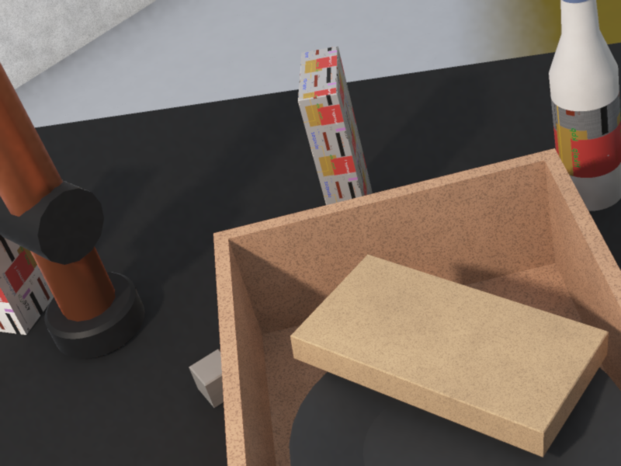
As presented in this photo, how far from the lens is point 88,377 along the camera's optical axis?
3.206 ft

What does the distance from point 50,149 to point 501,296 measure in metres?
0.646

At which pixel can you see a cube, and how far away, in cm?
[209,377], 89.8 cm

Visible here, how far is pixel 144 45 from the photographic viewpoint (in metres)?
3.329

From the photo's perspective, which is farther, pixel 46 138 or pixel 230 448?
pixel 46 138

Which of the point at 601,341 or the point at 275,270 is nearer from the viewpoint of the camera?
the point at 601,341

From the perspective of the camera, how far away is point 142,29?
3.423 metres

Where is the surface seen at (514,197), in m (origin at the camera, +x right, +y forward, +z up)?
(0.175, 0.901, 0.030)

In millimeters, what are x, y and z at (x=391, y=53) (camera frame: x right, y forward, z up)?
(228, 2951, 506)

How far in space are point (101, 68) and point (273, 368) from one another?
2506 mm

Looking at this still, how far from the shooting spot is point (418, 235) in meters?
0.915

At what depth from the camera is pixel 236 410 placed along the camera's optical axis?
29.13 inches

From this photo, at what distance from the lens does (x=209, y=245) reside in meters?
1.091

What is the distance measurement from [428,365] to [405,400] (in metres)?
0.030

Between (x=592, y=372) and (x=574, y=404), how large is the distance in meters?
0.032

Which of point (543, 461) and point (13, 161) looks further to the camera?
point (13, 161)

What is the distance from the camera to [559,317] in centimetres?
75.4

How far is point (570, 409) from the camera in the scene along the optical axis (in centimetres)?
70.8
